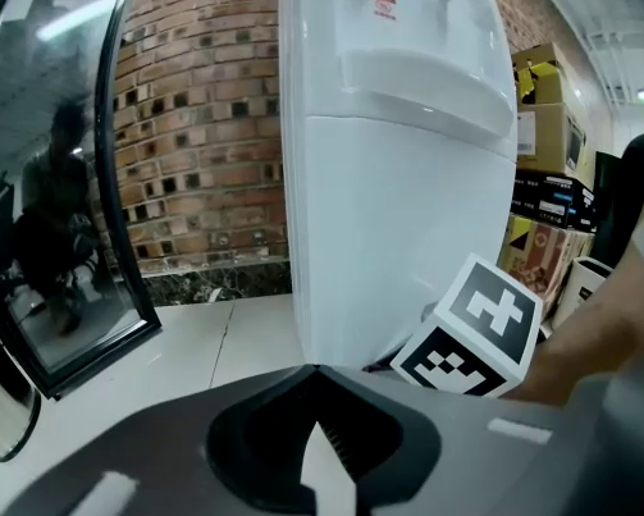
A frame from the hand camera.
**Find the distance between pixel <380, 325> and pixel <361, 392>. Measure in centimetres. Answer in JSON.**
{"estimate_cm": 15.3}

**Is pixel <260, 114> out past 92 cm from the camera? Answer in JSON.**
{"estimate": false}

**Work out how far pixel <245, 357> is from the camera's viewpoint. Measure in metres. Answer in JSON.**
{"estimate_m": 0.379}

